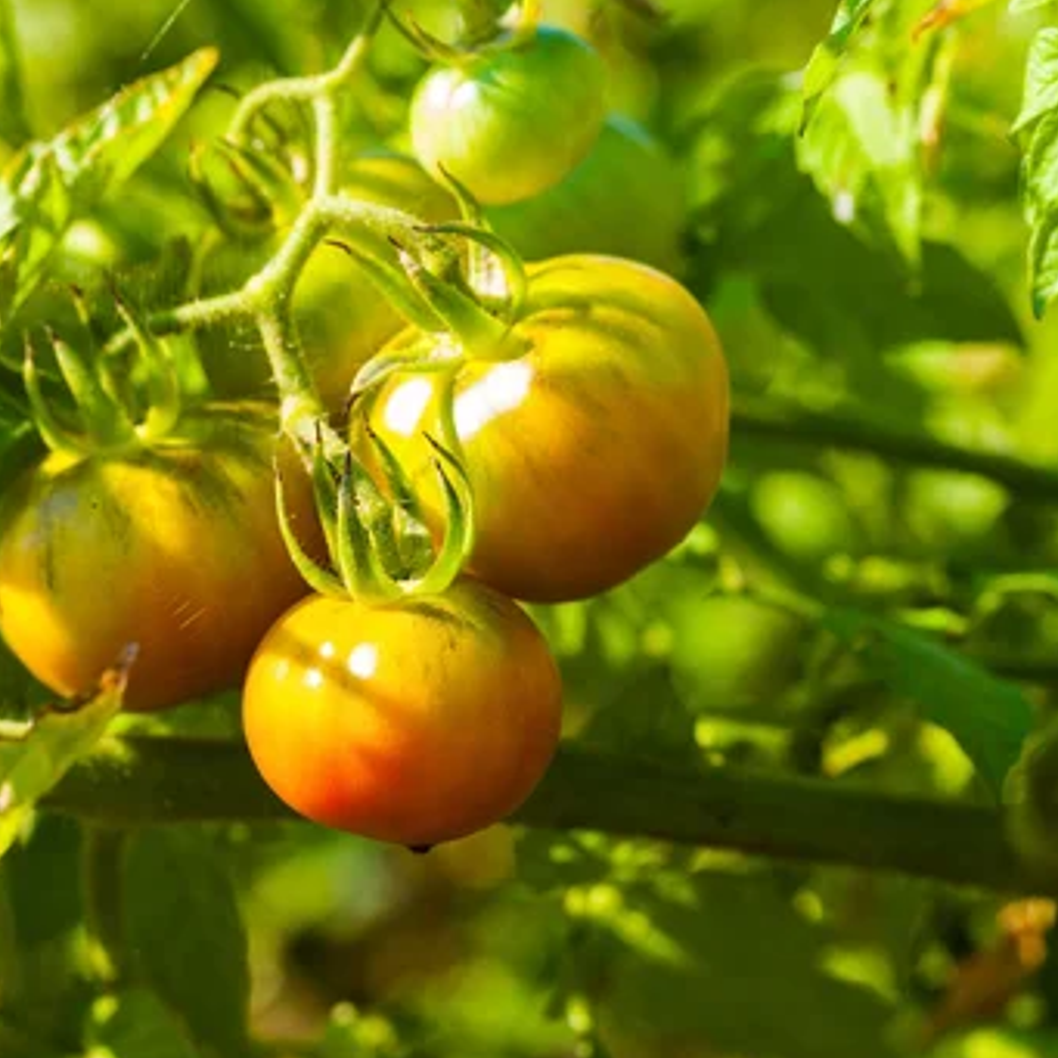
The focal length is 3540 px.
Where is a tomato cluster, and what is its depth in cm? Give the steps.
Pixel: (491, 401)
Edge pixels: (162, 705), (665, 159)
Apparent size = sqrt((665 - 162)^2 + (705 - 159)^2) = 742 px
Actual size ≈ 11.8 cm
Distance = focal length * actual size / apparent size = 3540 * 11.8 / 742 = 56.3 cm
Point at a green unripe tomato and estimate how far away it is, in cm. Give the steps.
Pixel: (510, 116)
Edge pixels: (420, 159), (603, 69)
Apparent size = sqrt((603 - 420)^2 + (159 - 69)^2) = 204 px
Actual size ≈ 3.4 cm
Distance = focal length * actual size / apparent size = 3540 * 3.4 / 204 = 59.0 cm
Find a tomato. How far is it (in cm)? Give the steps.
Pixel: (575, 429)
Edge pixels: (435, 516), (705, 314)
Apparent size = sqrt((705 - 435)^2 + (516 - 314)^2) = 337 px
Actual size ≈ 5.3 cm
Distance = focal length * actual size / apparent size = 3540 * 5.3 / 337 = 55.7 cm
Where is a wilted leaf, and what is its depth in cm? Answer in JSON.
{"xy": [48, 209], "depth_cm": 61.6}
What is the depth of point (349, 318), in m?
0.590
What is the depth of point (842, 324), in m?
0.766
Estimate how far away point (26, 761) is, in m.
0.503
